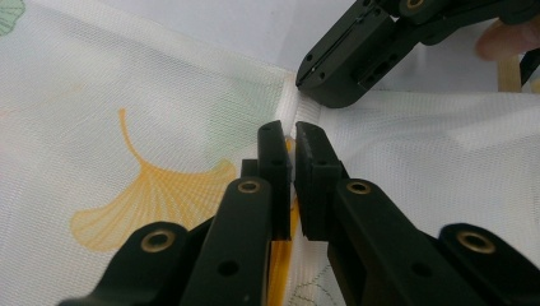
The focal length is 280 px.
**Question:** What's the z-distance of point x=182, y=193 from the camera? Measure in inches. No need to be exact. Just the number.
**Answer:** 4

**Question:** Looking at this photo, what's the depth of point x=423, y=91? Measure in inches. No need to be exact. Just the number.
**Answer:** 5

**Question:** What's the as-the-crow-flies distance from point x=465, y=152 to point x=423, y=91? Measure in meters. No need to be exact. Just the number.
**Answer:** 0.04

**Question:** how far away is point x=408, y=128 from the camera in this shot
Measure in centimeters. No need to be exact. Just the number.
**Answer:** 12

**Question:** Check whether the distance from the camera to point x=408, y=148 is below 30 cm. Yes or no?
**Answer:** yes

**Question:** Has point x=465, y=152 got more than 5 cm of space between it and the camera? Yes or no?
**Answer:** yes

